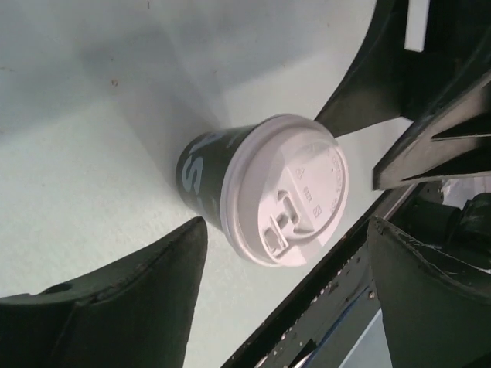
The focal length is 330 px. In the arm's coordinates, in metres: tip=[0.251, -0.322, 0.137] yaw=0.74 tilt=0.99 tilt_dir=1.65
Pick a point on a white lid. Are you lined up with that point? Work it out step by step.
White lid: at (287, 209)
Going straight down, the gripper lands at: (254, 213)
Offset right in the picture ≈ 0.022 m
Offset up in the picture ≈ -0.001 m
Picture right, in the arm's axes = (cos(yaw), sin(yaw)) = (cos(0.74), sin(0.74)) = (0.738, 0.674)
Picture up, in the arm's axes = (-sin(yaw), cos(yaw)) = (-0.674, 0.738)
Move = offset right * picture right + offset up * picture up = 0.022 * (0.738, 0.674) + (-0.001) * (-0.674, 0.738) = (0.017, 0.014) m
Goal = tip + move = (0.251, -0.322) + (0.017, 0.014) = (0.268, -0.308) m
Length of the move = sqrt(0.017^2 + 0.014^2) = 0.022 m
Lined up (within 0.02 m)? 0.022 >= 0.02, so no
